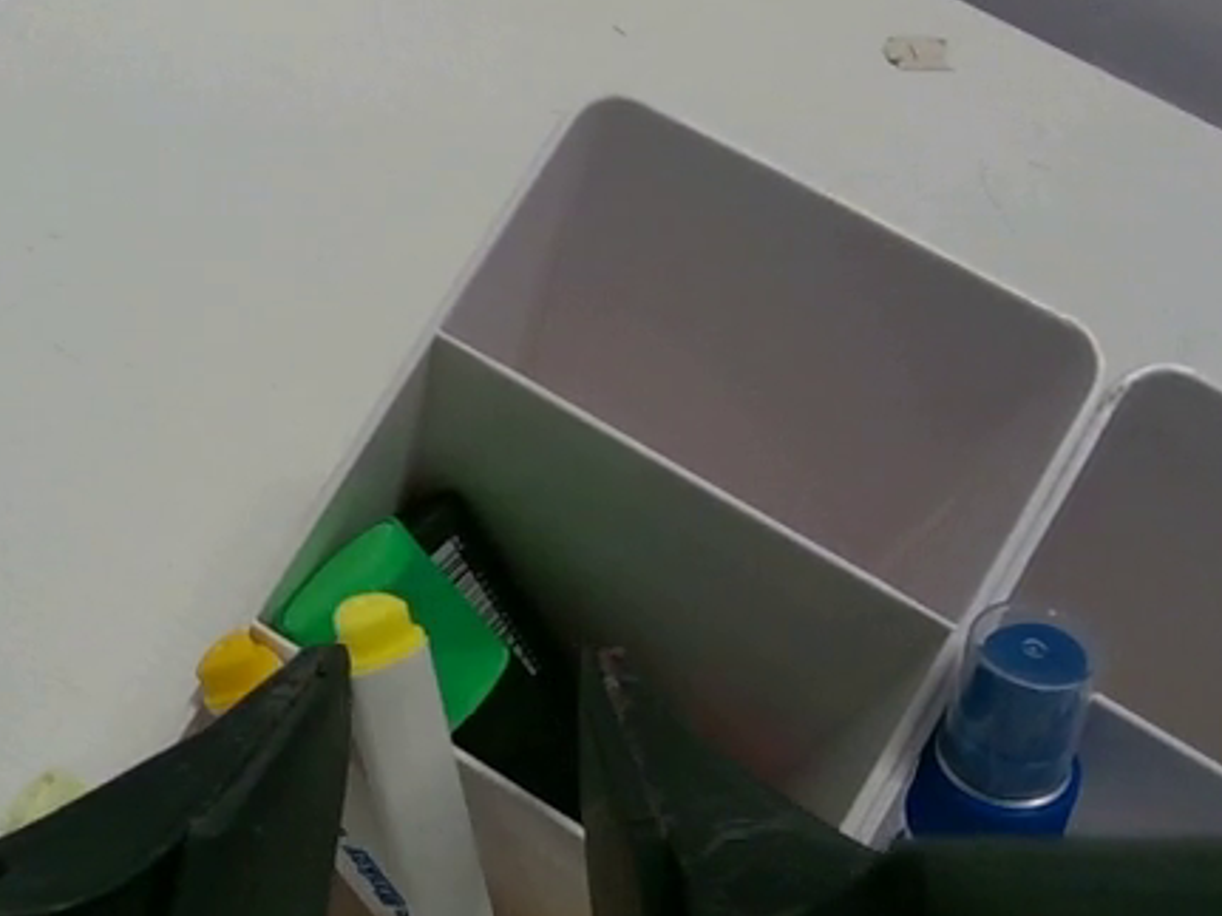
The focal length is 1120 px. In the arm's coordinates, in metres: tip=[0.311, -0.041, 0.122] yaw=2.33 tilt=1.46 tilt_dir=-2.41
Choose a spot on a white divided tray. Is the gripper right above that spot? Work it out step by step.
White divided tray: pixel (758, 440)
Spot straight below the gripper: (453, 688)
Gap right in the image: about 0.063 m
Gap up in the image: about 0.072 m
Image right, in the arm's axes = (cos(yaw), sin(yaw)) = (cos(2.33), sin(2.33)) = (-0.688, 0.725)
Image up, in the arm's axes = (-sin(yaw), cos(yaw)) = (-0.725, -0.688)
Move = gap right * image right + gap up * image up = 0.063 * (-0.688, 0.725) + 0.072 * (-0.725, -0.688) = (-0.096, -0.004) m
Target = tip + move = (0.311, -0.041) + (-0.096, -0.004) = (0.215, -0.045) m
Length of the move = sqrt((-0.096)^2 + (-0.004)^2) = 0.096 m
Lined up (within 0.02 m)? 0.096 >= 0.02, so no
